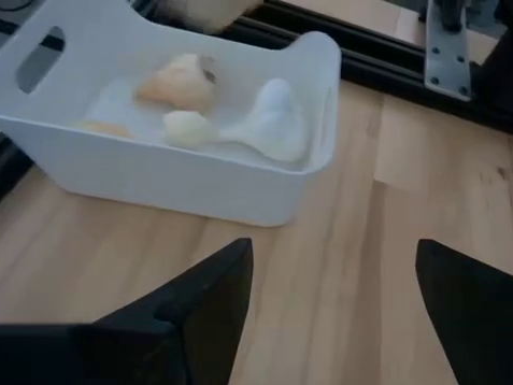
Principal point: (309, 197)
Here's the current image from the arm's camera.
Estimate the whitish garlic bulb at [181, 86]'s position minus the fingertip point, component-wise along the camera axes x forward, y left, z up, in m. (0.157, 0.108, 0.104)
